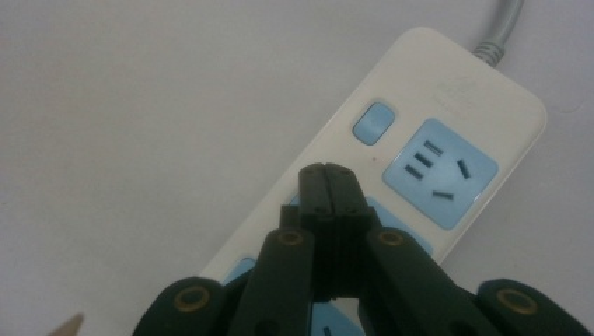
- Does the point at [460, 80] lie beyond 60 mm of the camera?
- Yep
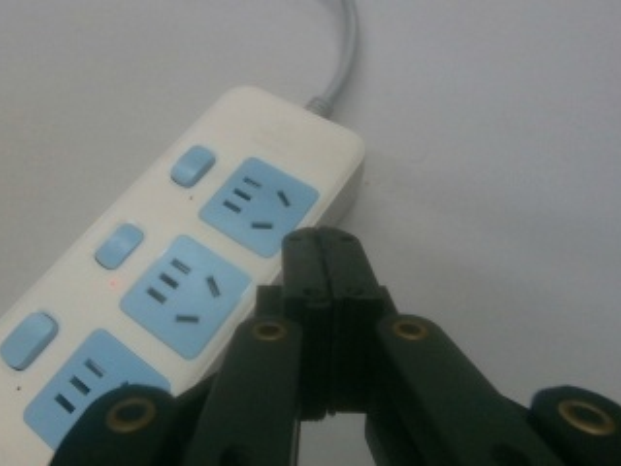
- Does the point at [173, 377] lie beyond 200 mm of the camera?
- Nope
